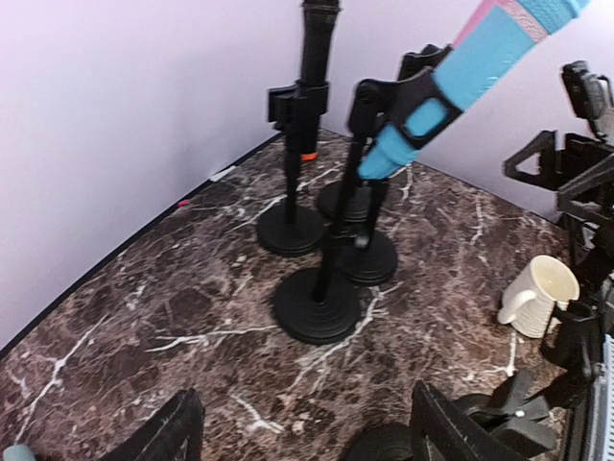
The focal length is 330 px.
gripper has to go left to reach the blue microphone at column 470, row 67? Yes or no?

No

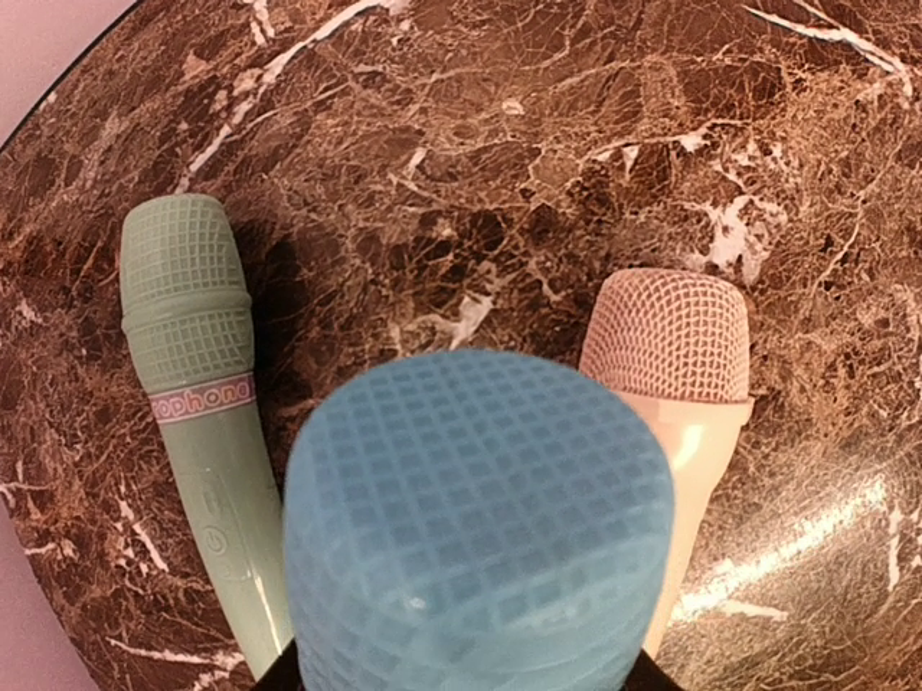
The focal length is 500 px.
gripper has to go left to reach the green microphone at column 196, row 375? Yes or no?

Yes

